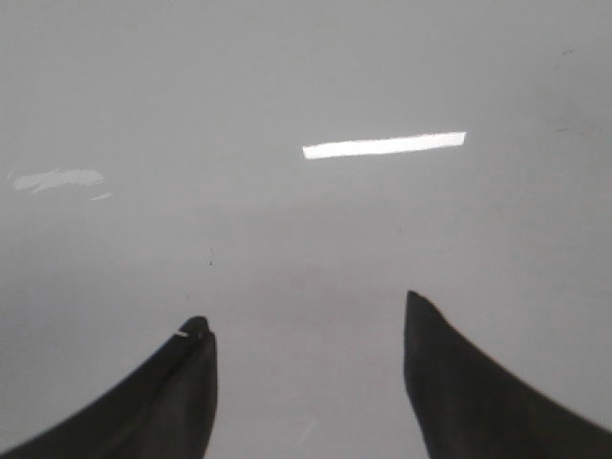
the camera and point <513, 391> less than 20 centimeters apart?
yes

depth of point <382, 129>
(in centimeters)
About 37.9 centimeters.

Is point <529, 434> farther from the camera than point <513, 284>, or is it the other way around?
The more distant is point <513, 284>.

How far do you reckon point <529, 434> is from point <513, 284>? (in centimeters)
Roughly 34.8 centimeters in a straight line.

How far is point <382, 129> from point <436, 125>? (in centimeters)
Straight line: 4.2 centimeters.

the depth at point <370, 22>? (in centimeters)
The depth is 37.2 centimeters.

